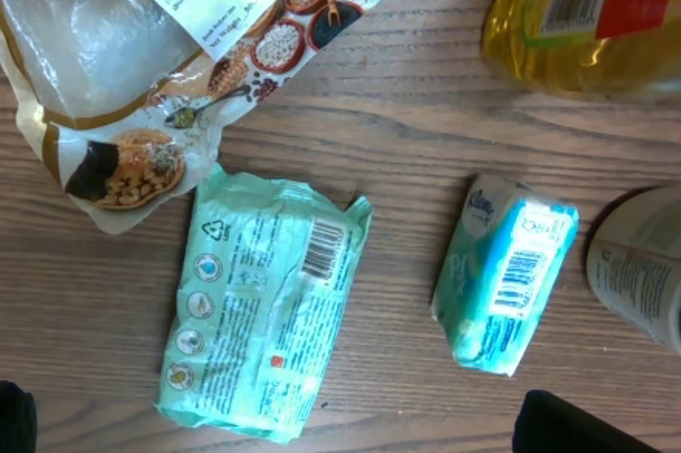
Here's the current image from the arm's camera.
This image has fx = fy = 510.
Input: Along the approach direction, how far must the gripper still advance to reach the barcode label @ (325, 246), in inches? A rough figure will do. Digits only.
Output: 5
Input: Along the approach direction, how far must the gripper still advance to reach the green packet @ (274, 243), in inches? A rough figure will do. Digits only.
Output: 5
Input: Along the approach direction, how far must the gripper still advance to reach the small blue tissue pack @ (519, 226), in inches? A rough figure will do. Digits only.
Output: 4
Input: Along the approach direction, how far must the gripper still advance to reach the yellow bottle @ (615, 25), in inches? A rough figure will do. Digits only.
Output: 3
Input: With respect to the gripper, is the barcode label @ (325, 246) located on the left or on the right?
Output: right
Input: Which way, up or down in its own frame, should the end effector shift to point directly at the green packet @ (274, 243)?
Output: down
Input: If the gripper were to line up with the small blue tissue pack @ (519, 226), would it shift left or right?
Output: right
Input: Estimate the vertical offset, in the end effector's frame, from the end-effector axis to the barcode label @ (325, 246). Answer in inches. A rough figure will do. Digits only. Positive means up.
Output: -1
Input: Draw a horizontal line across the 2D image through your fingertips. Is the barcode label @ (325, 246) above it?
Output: yes
